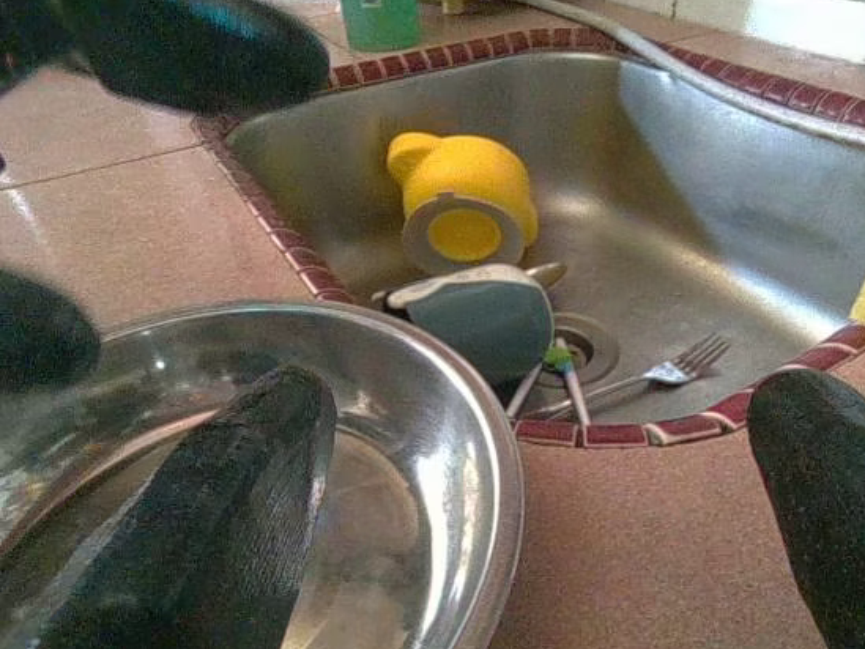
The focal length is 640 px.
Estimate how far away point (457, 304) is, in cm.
37.8
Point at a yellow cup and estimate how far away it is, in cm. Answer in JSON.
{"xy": [467, 191], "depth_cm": 46.5}
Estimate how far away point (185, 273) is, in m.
0.255
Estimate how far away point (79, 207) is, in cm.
30.9
